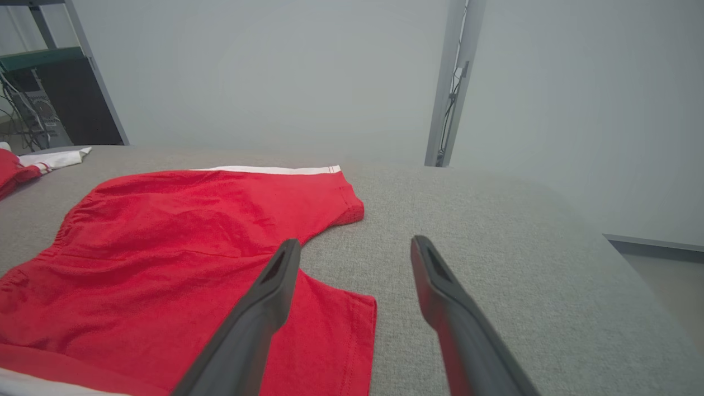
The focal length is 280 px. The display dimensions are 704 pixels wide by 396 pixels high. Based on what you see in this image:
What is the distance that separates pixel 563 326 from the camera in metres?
0.207

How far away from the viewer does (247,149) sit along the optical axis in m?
0.847

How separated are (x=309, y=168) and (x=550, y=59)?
1.970 ft

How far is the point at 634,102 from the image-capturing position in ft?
2.035

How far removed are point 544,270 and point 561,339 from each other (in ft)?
0.255

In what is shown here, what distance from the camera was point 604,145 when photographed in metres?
0.683

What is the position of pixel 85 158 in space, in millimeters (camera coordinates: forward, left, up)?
(484, 476, 72)

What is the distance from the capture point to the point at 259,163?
461mm

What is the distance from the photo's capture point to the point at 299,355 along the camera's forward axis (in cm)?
18.3

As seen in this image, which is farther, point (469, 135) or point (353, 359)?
point (469, 135)

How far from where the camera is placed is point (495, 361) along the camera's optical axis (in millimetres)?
59

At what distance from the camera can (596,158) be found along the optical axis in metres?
0.702

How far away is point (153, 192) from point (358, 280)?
0.260 meters

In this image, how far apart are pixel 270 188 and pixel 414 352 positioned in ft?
0.830

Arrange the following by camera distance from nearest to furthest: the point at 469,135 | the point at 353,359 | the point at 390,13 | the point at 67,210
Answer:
1. the point at 353,359
2. the point at 67,210
3. the point at 390,13
4. the point at 469,135

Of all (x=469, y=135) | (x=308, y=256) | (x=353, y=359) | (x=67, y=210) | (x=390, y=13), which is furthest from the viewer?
(x=469, y=135)

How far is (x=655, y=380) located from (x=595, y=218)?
2.609ft

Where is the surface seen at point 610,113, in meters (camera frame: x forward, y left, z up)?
(0.644, -0.607, 0.200)

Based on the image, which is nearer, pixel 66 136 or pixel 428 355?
pixel 428 355

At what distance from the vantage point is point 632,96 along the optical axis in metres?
0.616

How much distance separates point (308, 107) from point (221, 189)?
0.471 m

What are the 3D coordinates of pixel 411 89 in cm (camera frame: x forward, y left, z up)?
(69.7, -14.6, 26.5)
